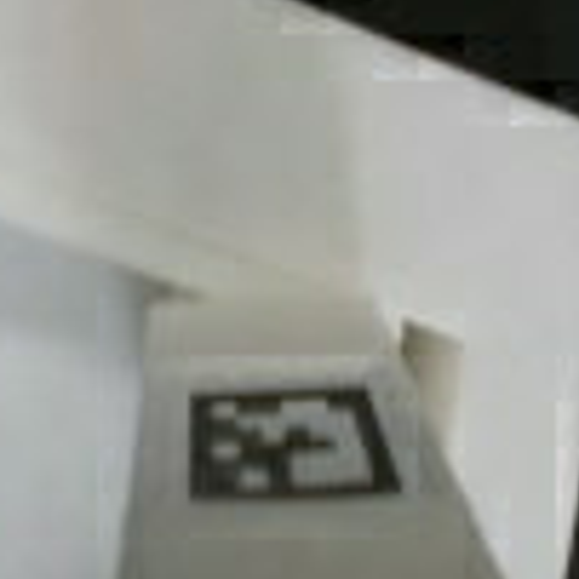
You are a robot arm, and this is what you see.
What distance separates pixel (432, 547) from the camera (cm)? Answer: 7.3 centimetres.
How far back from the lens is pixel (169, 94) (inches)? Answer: 4.7 inches.
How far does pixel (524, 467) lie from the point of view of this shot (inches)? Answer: 5.3 inches.
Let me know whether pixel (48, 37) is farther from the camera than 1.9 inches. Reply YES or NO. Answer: YES.
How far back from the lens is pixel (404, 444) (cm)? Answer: 8.5 centimetres.
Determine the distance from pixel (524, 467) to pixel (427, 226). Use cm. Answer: 2.5 centimetres.
